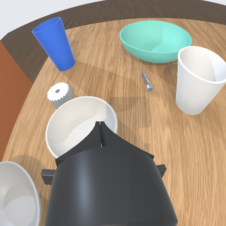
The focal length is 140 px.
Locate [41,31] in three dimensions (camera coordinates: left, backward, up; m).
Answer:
(0.125, -0.208, 0.150)

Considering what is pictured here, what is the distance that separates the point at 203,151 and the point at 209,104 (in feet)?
0.278

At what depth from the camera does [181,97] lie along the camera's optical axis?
0.187 metres

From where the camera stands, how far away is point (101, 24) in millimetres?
422

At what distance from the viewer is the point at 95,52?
1.076 ft

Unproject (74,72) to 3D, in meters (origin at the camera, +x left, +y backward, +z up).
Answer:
(0.083, -0.296, 0.088)

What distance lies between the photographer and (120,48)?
0.321 metres

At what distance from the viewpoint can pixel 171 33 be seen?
0.288 meters

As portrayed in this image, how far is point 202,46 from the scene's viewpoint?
0.292m

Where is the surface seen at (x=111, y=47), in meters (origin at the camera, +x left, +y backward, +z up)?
(-0.001, -0.328, 0.160)

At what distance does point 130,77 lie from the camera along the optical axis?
0.261 m

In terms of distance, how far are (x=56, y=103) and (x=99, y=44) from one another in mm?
210

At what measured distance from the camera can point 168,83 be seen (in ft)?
0.792

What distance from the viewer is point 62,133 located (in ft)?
0.687
